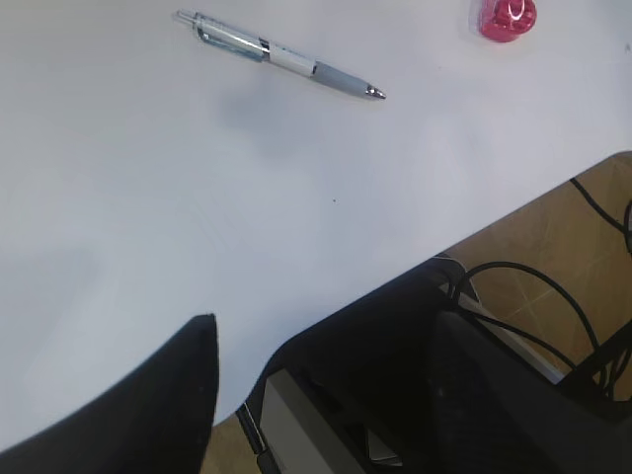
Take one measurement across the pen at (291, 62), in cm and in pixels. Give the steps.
Physical size ≈ 14.8 cm
Edge pixels: (176, 17), (381, 98)
Size in the image = √((381 - 176)² + (98 - 17)²) = 220 px
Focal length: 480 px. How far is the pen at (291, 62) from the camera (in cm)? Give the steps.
Distance = focal length × physical size / size in the image = 480 × 14.8 / 220 = 32.3 cm
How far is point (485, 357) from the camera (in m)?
0.09
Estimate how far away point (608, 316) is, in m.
1.33
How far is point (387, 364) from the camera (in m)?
0.69
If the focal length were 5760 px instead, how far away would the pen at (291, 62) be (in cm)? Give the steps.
Distance = focal length × physical size / size in the image = 5760 × 14.8 / 220 = 387.5 cm
